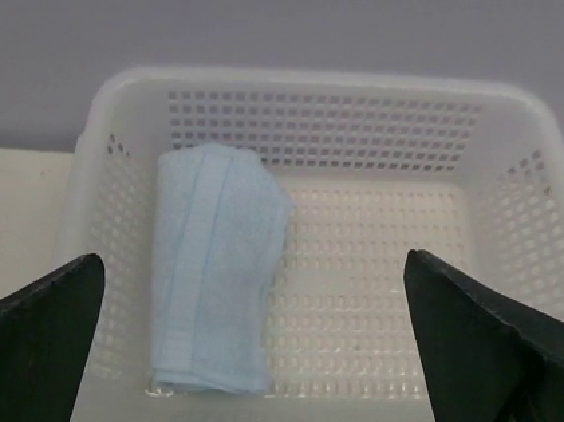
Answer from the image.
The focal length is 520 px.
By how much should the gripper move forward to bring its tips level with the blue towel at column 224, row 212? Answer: 140 millimetres
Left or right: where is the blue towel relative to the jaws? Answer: Left
